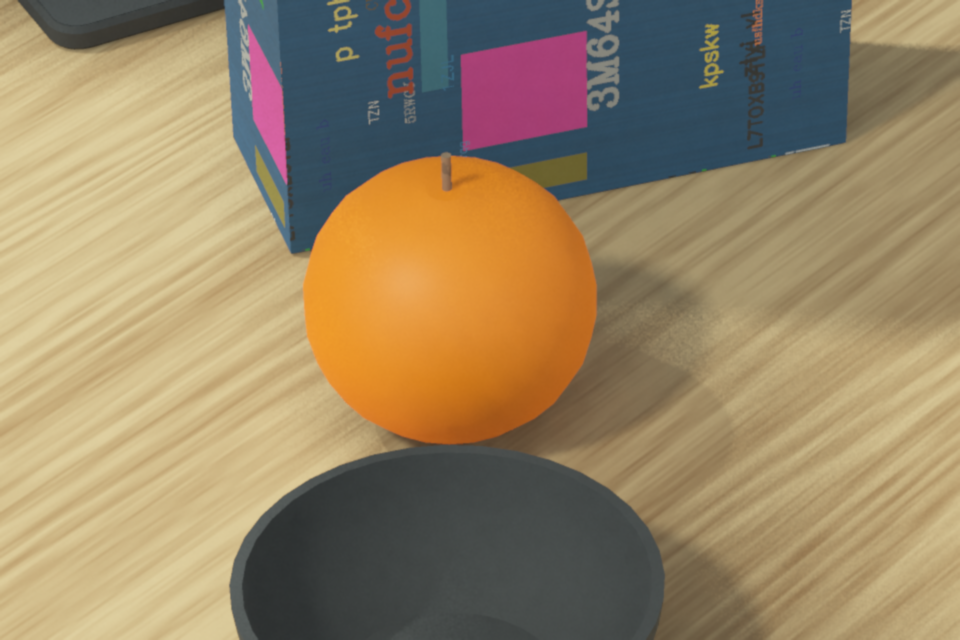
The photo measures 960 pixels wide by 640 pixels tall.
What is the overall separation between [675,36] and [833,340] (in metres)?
0.099

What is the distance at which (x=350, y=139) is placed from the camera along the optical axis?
1134 mm

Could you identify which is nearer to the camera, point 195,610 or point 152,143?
point 195,610

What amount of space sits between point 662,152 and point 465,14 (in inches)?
3.19

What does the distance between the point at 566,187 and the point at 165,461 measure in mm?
156

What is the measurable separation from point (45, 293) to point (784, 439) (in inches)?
8.24

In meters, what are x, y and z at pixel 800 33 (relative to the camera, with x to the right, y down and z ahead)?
(0.089, -0.080, 1.161)

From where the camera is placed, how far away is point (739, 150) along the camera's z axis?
1178 mm

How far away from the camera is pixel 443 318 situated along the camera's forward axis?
3.400 feet

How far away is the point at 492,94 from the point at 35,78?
159mm

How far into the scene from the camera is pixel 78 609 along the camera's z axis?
103.1cm

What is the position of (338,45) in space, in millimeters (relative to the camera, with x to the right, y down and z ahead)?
(-38, -73, 1115)

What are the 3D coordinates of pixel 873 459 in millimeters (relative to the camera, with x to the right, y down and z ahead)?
(101, 36, 1073)

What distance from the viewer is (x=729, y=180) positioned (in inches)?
46.29

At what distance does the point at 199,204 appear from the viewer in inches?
46.10

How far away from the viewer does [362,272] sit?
1.044 m

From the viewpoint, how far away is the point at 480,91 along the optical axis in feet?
3.734

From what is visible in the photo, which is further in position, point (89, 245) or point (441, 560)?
point (89, 245)

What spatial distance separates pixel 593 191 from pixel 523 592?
184 mm

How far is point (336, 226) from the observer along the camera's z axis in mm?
1059

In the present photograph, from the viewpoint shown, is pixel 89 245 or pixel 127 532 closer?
pixel 127 532
